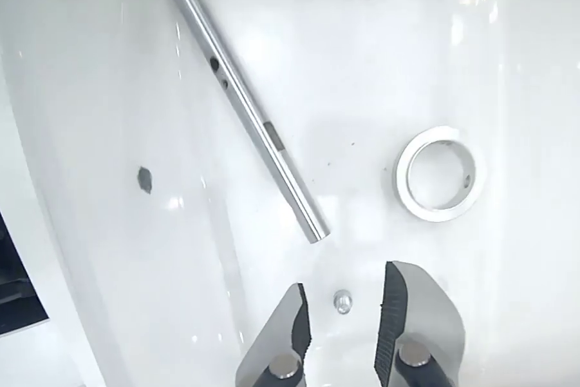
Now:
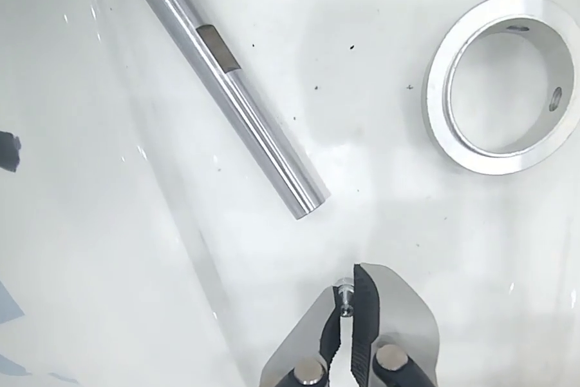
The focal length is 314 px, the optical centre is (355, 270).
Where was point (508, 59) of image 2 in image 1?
[441, 158]
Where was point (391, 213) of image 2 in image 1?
[371, 245]
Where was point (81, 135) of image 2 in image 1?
[155, 177]
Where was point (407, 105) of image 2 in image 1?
[383, 179]
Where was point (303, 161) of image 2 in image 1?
[316, 208]
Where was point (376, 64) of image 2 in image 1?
[366, 155]
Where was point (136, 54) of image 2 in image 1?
[212, 130]
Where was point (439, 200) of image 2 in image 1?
[401, 237]
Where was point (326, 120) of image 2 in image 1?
[334, 184]
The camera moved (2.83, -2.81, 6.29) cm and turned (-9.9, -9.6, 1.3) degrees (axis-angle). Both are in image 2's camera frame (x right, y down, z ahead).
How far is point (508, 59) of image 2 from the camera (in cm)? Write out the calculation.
In image 1: (441, 158)
Lens distortion: too large to triangulate
Depth ≈ 10.7 cm
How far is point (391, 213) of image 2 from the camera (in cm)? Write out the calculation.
In image 1: (371, 245)
Lens distortion: small
Without the rotation = (371, 245) rotated by (9.9, 9.6, -1.3) degrees = (425, 187)
Shift in x = 425 − 391 = 34 px
Pixels from centre = 425 − 355 = 70 px
Depth = (focal length × move right − pixels from centre × move ahead) ÷ shift = (314 × 2.83 − 70 × 6.29) ÷ 34 = (888.62 − 440.3) ÷ 34 = 448.32 ÷ 34 = 13.2 cm
